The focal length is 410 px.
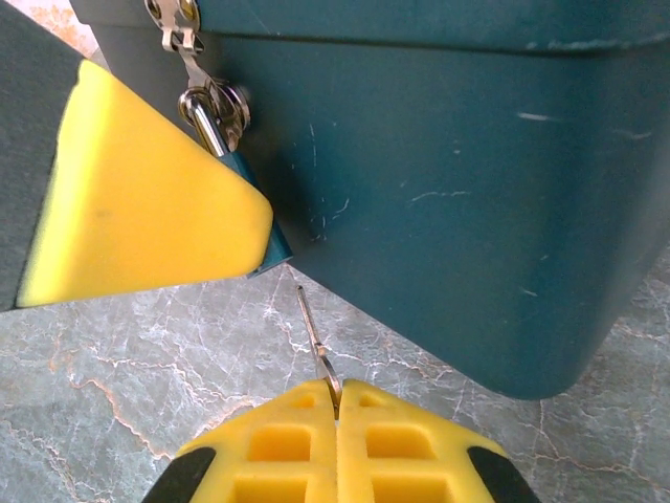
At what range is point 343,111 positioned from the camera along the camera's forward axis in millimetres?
64

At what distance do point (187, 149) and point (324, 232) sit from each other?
0.113ft

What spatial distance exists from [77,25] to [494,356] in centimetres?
66.0

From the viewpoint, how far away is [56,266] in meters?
0.054

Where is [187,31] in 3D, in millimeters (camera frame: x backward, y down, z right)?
(-84, -45, -31)

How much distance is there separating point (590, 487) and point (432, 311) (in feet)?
0.287

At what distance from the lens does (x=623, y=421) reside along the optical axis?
0.117 m

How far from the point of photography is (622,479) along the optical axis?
112mm

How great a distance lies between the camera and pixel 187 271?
68 millimetres

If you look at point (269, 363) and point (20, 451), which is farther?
point (20, 451)

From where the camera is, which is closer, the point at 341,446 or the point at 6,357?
the point at 341,446

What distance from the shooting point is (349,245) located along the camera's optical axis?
8.4 cm

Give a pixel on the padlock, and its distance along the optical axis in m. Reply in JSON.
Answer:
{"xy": [274, 249], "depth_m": 0.084}

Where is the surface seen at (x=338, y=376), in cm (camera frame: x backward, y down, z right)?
(-16.5, 5.2, 0.0)

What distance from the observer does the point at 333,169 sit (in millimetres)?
74

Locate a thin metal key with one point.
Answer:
[312, 333]

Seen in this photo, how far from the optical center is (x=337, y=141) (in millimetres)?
69

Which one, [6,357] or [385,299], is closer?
[385,299]

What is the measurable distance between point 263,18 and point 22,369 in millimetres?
318
